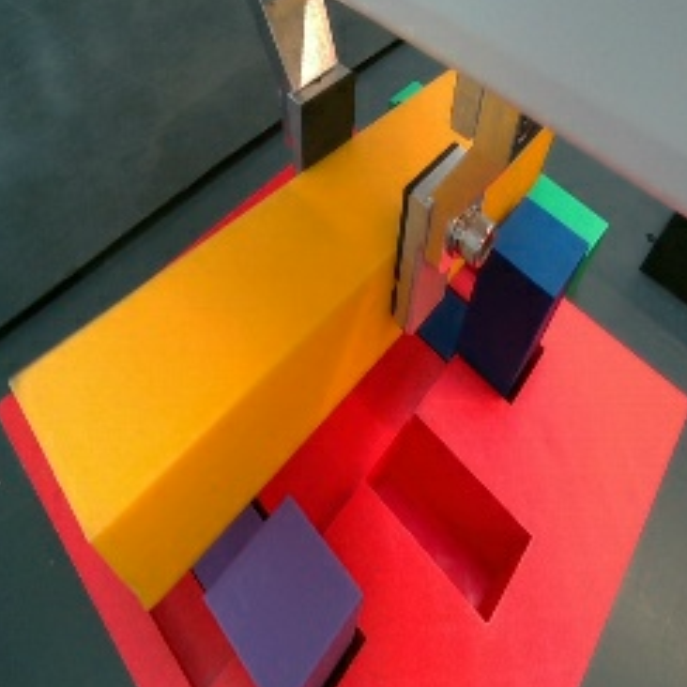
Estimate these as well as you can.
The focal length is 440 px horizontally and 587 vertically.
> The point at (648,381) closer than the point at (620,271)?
Yep
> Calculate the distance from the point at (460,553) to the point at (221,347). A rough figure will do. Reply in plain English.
Somewhere around 167mm.
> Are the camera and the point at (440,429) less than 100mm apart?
Nope
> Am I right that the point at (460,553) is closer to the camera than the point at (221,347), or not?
Nope
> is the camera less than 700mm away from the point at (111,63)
Yep
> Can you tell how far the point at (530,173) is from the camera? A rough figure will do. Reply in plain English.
It's about 195mm away.
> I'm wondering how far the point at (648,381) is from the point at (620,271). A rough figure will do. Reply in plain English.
They're about 131mm apart.
